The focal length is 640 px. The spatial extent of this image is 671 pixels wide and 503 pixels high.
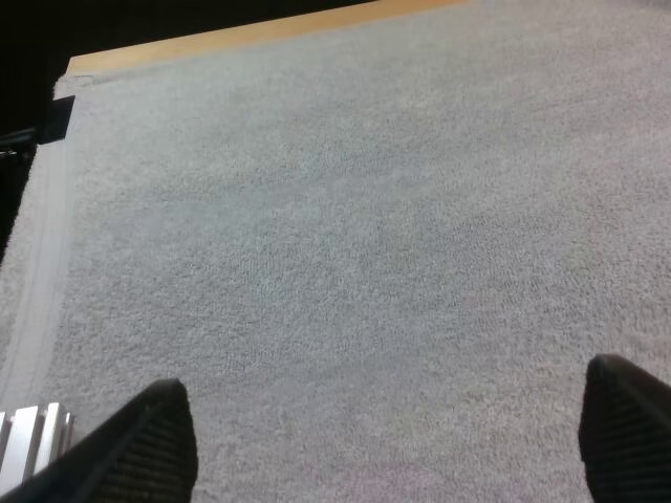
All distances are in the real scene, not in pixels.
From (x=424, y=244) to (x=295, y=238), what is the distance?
87 millimetres

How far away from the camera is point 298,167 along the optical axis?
0.49 metres

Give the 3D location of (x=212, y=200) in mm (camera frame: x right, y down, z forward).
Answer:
(-101, -46, 472)

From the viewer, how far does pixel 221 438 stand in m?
0.33

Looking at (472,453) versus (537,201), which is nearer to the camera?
(472,453)

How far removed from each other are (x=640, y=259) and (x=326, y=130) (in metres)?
0.26

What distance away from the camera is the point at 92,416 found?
34.0 centimetres

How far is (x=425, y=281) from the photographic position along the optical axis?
0.39 m

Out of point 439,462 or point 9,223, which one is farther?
point 9,223

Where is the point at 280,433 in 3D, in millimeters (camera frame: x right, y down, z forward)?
(-35, 86, 324)

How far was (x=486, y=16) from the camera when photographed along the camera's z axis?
24.50 inches

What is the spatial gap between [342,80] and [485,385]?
1.124 ft

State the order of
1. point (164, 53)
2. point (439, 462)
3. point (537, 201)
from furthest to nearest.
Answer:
point (164, 53) → point (537, 201) → point (439, 462)

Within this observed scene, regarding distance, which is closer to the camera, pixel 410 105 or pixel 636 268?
pixel 636 268

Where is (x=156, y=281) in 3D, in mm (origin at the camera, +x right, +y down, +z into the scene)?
(-126, 12, 418)

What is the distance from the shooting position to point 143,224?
1.515 feet

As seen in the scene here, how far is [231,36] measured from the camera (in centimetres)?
66.4

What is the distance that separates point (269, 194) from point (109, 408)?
0.631 ft

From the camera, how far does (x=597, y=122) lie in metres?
0.48

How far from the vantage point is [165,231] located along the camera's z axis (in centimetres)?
45.3

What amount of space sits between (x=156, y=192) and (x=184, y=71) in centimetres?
18.9

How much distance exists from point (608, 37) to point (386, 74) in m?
0.20

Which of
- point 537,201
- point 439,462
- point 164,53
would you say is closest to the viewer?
point 439,462
